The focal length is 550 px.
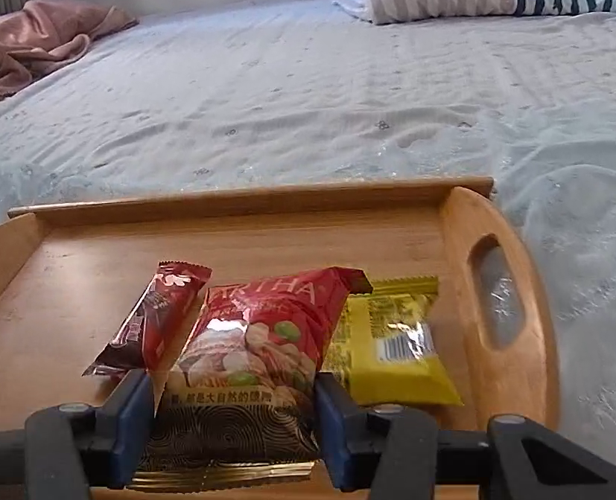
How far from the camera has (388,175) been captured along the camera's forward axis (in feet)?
1.47

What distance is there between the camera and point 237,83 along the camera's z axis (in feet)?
2.48

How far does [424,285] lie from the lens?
0.28 metres

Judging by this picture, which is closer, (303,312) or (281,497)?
(303,312)

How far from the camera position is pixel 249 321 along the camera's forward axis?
15.1cm

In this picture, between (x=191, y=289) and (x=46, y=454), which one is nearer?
(x=46, y=454)

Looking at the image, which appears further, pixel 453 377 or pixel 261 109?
pixel 261 109

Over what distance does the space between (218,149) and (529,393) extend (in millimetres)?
401

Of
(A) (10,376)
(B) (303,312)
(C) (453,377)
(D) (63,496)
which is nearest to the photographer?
(D) (63,496)

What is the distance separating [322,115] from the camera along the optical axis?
56.6cm

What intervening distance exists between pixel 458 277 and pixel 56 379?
229mm

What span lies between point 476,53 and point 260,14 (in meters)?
0.71

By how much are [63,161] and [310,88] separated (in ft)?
1.05

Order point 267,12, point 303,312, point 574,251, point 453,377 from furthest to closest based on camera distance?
point 267,12 > point 574,251 > point 453,377 > point 303,312

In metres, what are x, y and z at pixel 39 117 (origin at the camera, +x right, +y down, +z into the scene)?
(-0.415, -0.209, 0.779)

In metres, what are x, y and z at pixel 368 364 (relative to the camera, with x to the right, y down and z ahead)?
(0.027, 0.049, 0.236)

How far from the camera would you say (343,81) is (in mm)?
715

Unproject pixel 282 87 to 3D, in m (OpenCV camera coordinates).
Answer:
(-0.031, -0.217, 0.722)

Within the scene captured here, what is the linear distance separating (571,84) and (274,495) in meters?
0.65

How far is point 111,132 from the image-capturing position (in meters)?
0.64

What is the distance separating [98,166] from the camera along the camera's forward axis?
21.48 inches

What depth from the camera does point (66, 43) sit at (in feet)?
3.96

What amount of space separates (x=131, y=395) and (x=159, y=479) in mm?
29
